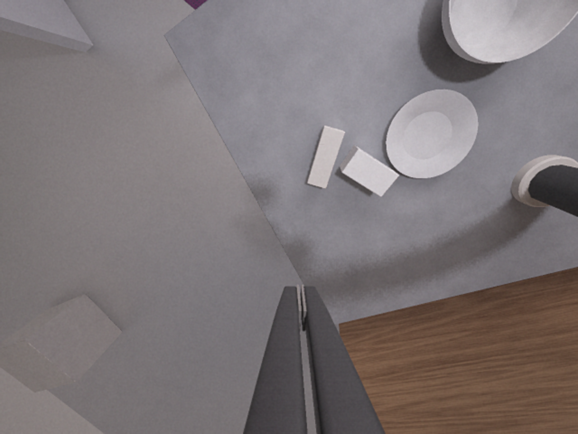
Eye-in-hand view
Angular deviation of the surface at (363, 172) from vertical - 90°
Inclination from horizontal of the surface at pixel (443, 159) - 26°
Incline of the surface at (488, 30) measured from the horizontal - 0°
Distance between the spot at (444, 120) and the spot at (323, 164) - 215 millimeters
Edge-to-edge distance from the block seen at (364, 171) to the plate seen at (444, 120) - 6 millimeters
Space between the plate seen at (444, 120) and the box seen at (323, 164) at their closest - 74 millimeters
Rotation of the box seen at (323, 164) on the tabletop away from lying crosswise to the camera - 76°
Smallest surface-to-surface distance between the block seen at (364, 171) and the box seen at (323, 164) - 16 millimeters
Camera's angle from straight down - 25°
